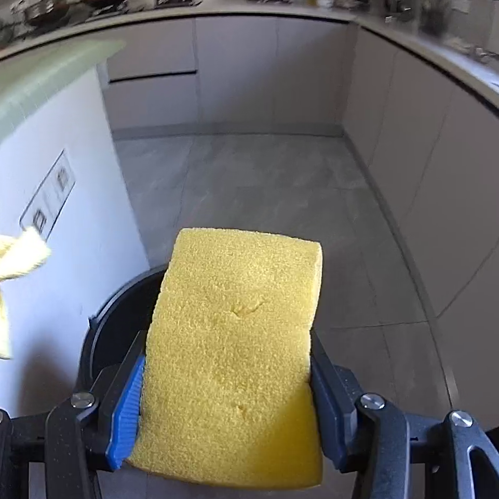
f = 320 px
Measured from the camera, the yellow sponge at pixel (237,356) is 10.0 centimetres away.
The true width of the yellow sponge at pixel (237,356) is 5.4 centimetres.
